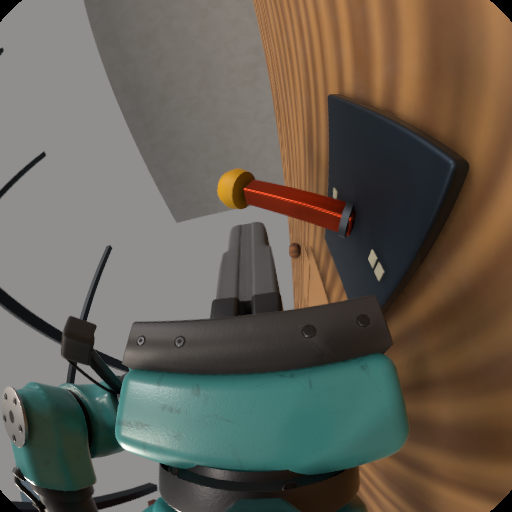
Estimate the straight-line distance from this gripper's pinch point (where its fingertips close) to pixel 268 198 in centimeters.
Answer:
5.3

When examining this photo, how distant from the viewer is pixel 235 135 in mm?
5682

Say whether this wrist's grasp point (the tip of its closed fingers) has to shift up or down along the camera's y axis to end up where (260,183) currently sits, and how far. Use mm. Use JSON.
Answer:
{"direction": "up", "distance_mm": 57}

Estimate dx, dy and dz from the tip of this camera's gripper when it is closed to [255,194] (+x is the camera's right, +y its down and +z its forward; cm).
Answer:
(0.1, -4.6, 3.7)

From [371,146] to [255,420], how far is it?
12.7 centimetres

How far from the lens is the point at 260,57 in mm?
3838

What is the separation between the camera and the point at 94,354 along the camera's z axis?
0.11 metres

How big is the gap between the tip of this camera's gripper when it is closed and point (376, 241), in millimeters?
77

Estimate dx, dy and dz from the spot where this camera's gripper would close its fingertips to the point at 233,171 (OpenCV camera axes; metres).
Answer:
(-0.018, -0.070, 0.044)

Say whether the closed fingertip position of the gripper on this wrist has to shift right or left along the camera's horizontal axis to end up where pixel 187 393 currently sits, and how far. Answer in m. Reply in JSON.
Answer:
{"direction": "left", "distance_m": 0.019}

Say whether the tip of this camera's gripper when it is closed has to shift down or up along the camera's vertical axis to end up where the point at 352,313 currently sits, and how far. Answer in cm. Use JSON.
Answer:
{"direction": "down", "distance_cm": 2.4}

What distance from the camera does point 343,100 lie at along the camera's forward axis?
0.325 ft

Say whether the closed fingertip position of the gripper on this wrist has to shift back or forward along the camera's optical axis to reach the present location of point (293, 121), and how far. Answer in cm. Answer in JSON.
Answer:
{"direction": "forward", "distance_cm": 15.6}

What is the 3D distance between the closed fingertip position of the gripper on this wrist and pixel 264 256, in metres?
0.04

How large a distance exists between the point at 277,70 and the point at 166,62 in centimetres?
644.8

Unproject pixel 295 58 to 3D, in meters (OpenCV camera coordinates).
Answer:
(0.048, -0.239, 0.169)

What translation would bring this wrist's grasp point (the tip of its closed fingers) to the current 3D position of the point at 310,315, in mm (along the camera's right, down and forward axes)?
(19, 24, -68)

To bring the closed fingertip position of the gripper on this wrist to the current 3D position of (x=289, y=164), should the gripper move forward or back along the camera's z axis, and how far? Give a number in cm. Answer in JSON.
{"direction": "forward", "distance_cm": 30.1}

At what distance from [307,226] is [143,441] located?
392 millimetres

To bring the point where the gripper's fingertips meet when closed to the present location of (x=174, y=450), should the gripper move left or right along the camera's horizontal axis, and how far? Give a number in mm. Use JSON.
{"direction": "left", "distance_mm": 21}
